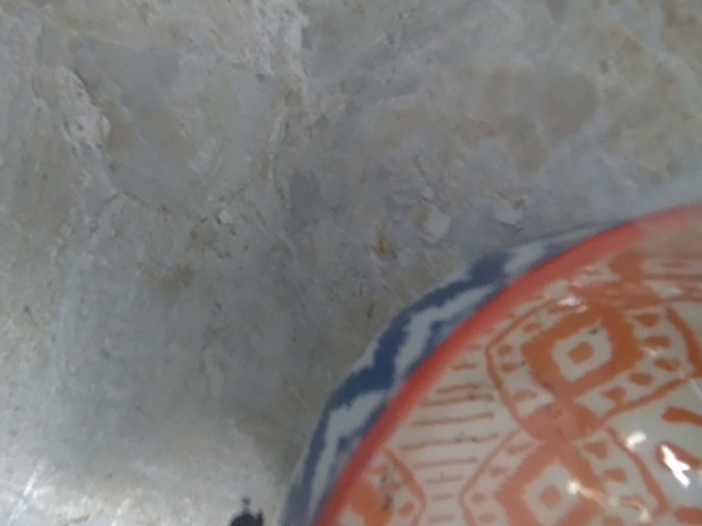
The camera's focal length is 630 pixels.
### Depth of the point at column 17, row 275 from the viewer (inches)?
4.6 inches

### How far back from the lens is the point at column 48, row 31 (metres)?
0.111 metres

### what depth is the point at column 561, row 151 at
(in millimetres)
144 millimetres

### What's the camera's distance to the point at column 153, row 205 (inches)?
4.8 inches

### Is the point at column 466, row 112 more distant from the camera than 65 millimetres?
yep

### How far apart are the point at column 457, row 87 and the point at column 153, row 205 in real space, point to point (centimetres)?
6.8 centimetres

